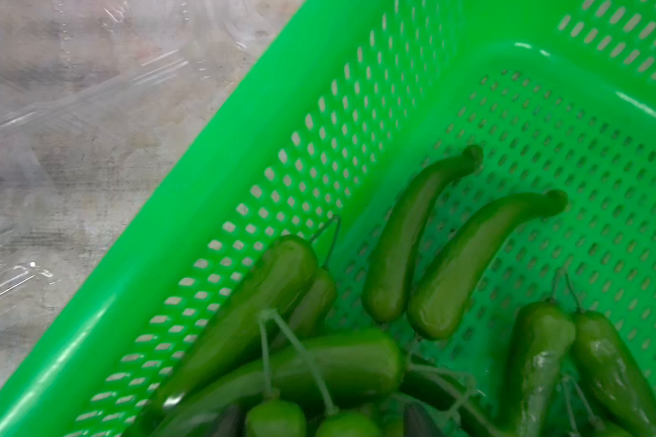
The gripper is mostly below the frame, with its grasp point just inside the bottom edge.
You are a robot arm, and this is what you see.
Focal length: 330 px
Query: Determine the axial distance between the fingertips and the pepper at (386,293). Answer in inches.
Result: 2.3 inches
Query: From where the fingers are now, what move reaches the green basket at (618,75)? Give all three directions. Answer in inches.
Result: right by 6.1 inches, up by 3.3 inches, forward by 5.1 inches
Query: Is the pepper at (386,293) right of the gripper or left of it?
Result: right
